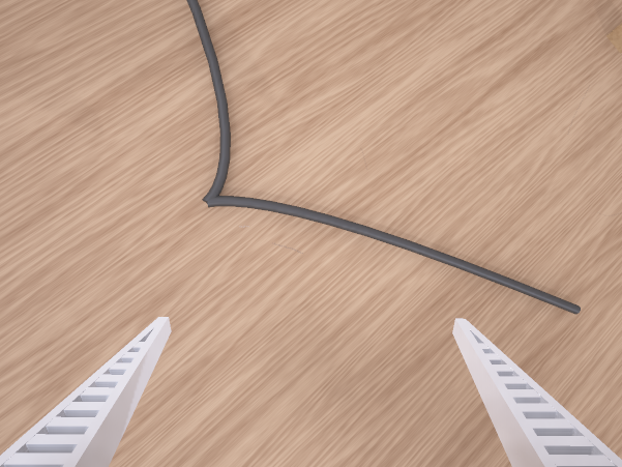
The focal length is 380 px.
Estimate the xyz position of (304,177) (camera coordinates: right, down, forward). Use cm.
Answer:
(-0.4, -3.3, 22.9)

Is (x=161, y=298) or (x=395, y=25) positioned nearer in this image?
(x=161, y=298)

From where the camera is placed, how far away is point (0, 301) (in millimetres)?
193

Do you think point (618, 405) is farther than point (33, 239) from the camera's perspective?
Yes

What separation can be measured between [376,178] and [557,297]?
13.8 cm

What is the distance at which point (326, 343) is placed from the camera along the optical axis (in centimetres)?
21.7

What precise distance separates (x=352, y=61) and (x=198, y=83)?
0.097m

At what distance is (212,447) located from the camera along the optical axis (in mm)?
199

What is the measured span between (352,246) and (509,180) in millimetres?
118

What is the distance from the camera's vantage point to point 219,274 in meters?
0.213

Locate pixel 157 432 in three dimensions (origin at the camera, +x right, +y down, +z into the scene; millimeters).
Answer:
(-78, 101, 196)

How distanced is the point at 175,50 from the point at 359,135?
0.120 meters

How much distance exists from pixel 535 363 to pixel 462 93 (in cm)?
18.0

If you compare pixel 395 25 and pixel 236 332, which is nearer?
pixel 236 332

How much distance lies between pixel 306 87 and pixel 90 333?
0.184 metres

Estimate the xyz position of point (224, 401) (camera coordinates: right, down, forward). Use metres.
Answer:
(-0.046, 0.089, 0.204)

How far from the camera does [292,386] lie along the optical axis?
21.1 centimetres

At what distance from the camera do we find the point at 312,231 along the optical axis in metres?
0.225

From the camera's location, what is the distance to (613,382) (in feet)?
0.803

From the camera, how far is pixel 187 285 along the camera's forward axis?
0.209 meters

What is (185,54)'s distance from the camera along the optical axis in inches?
8.97
